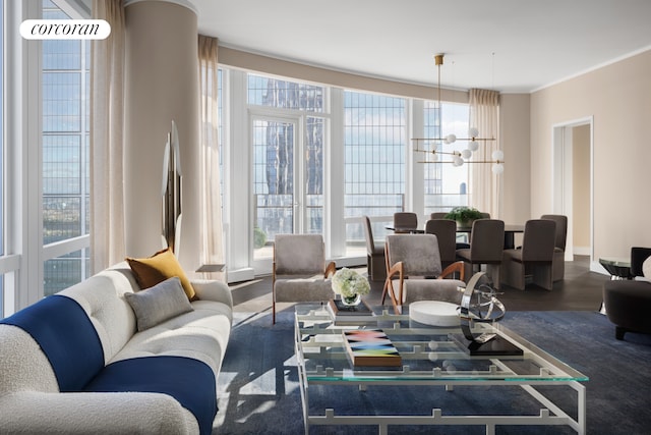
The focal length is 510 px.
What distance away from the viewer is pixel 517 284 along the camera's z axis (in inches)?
247

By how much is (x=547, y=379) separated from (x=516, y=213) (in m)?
7.46

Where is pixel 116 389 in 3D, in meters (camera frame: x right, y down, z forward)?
(-0.83, 0.68, 2.02)

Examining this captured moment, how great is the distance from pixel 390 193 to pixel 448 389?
5.76 m

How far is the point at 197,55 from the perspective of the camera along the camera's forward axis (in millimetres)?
5551

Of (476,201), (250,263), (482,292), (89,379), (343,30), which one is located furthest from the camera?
(476,201)

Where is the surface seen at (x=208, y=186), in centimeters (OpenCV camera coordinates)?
(-137, -36, 593)

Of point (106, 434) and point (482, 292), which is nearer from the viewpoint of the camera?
point (106, 434)

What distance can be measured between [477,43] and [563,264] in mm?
3081

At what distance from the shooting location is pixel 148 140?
15.5 feet

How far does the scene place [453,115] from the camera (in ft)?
29.8

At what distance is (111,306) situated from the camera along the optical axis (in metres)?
2.68

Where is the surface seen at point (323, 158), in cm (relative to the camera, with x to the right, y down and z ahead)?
(-2, -91, 787)

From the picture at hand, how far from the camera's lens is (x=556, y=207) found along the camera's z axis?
8617 millimetres

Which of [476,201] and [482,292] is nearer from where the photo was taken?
[482,292]

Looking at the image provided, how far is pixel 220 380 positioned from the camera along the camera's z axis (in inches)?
124

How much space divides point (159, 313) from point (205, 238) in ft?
9.46

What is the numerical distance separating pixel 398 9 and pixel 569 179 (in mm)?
5026

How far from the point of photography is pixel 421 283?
13.9 feet

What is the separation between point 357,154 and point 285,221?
5.79 feet

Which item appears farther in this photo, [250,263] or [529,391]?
[250,263]

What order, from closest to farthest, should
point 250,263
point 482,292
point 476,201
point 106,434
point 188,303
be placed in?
point 106,434 → point 482,292 → point 188,303 → point 250,263 → point 476,201

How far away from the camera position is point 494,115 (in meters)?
9.12
